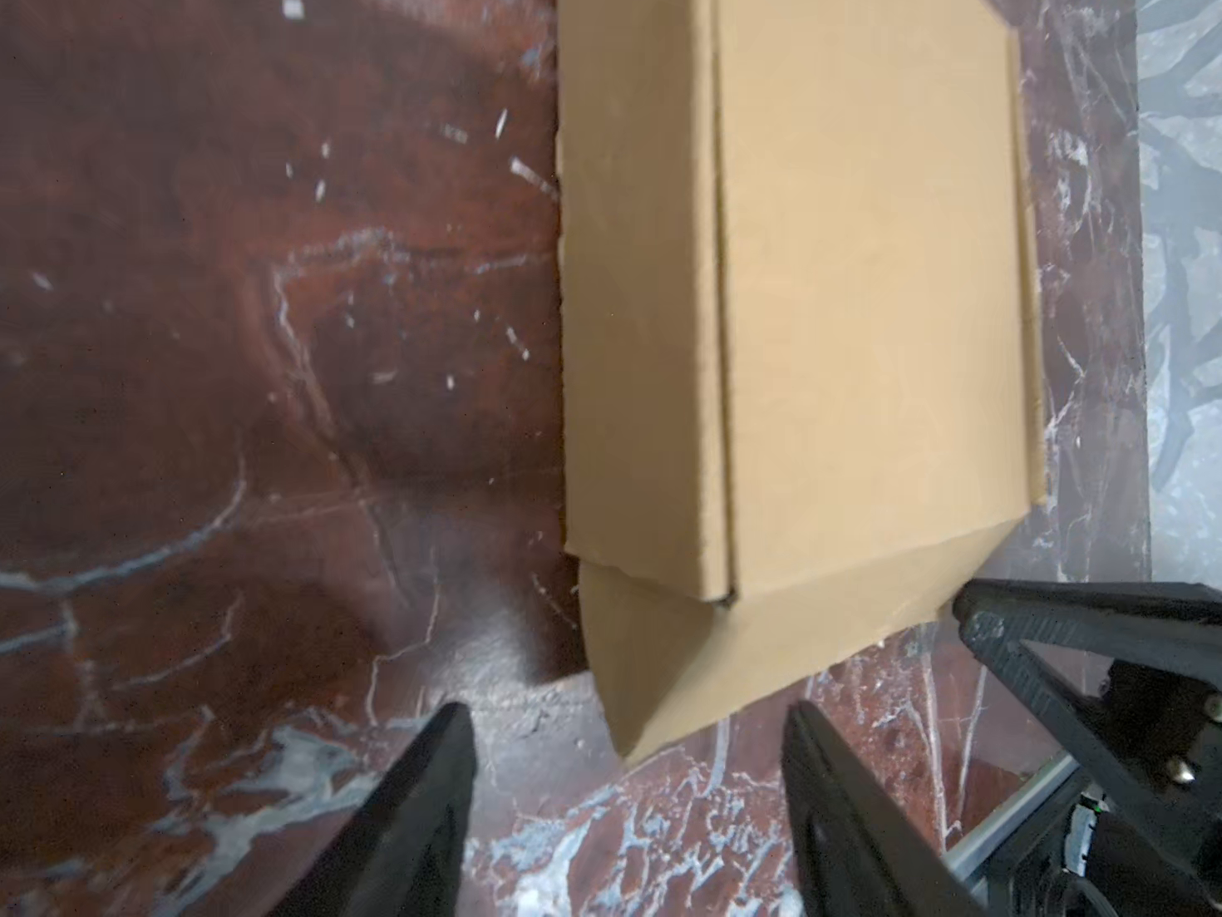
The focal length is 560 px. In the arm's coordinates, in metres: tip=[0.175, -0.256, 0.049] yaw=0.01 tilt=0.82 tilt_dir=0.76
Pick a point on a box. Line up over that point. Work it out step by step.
Box: at (800, 257)
Spot straight below the gripper: (508, 665)
Offset right in the image ≈ 0.038 m
Offset up in the image ≈ 0.082 m
Image right, in the arm's axes = (cos(yaw), sin(yaw)) = (cos(0.01), sin(0.01)) = (1.000, 0.010)
Image up, in the arm's axes = (-sin(yaw), cos(yaw)) = (-0.010, 1.000)
Move = offset right × image right + offset up × image up = 0.038 × (1.000, 0.010) + 0.082 × (-0.010, 1.000) = (0.037, 0.082) m
Goal = tip + move = (0.175, -0.256) + (0.037, 0.082) = (0.212, -0.174) m
Length of the move = √(0.037² + 0.082²) = 0.090 m
Lined up before the move (within 0.02 m)? 0.090 ≥ 0.02, so no
